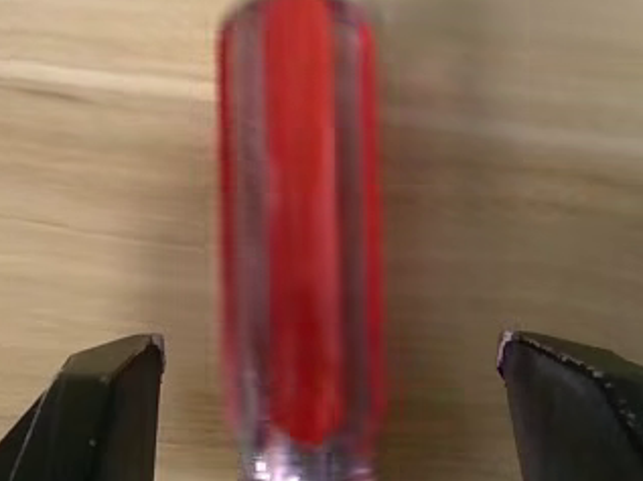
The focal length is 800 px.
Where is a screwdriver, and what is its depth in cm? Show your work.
Pixel: (299, 96)
Opposite edges: (224, 365), (382, 361)
Apparent span = √((382 - 224)² + (365 - 361)²) = 158 px
Real span ≈ 2.3 cm
Depth = focal length · real span / apparent span = 800 · 2.3 / 158 = 11.6 cm
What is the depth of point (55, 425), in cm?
7.6
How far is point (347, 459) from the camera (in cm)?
10.9
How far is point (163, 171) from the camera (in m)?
0.135
